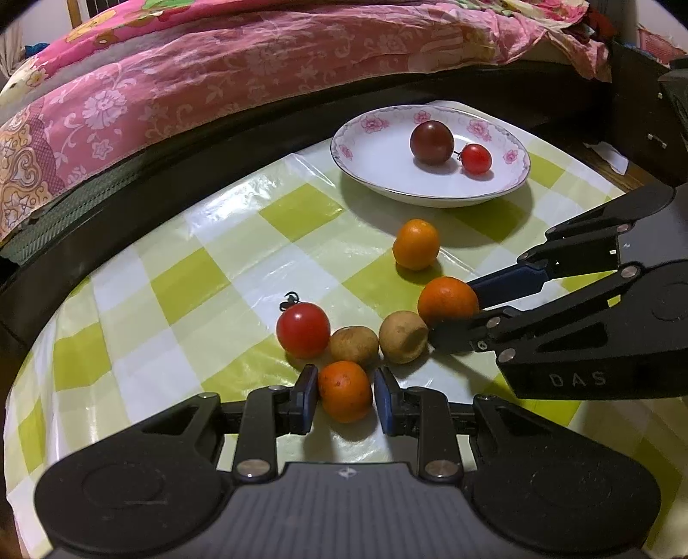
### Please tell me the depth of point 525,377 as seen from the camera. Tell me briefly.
About 9.8 centimetres from the camera.

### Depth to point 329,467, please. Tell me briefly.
6.2 centimetres, roughly.

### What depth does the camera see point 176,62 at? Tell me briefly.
Close to 20.5 centimetres.

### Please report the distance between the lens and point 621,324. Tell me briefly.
Estimated at 6.9 centimetres.

